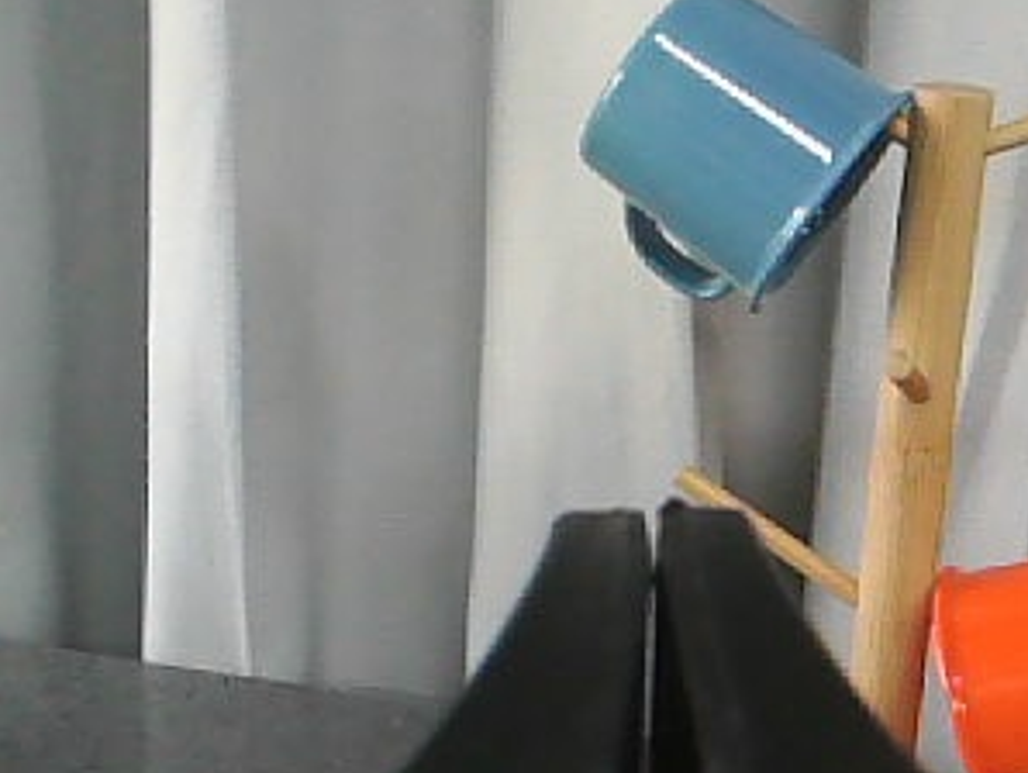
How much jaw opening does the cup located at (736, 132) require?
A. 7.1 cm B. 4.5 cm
A.

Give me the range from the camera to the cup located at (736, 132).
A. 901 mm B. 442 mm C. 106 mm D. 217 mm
B.

